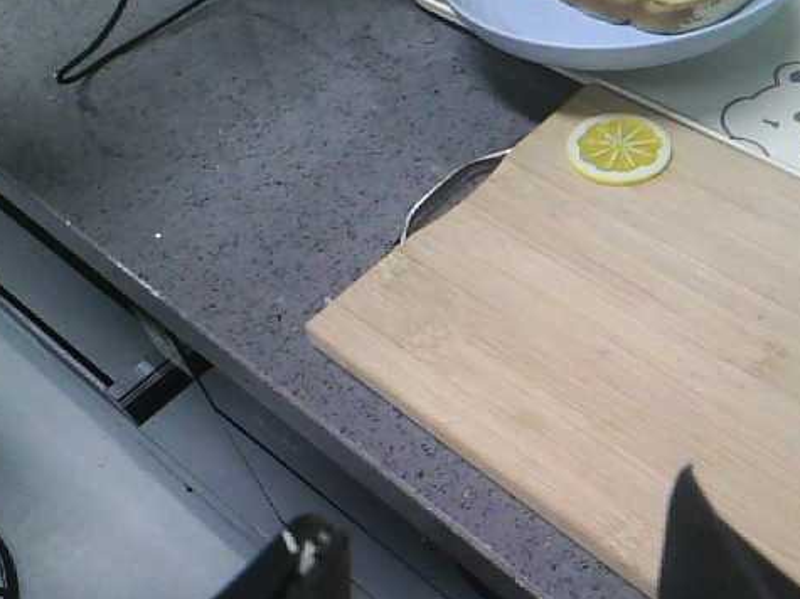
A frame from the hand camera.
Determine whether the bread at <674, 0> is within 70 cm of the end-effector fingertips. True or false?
True.
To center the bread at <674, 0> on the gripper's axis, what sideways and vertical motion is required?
10.4 cm right; 8.6 cm up.
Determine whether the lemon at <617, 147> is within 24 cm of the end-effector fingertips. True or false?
False.
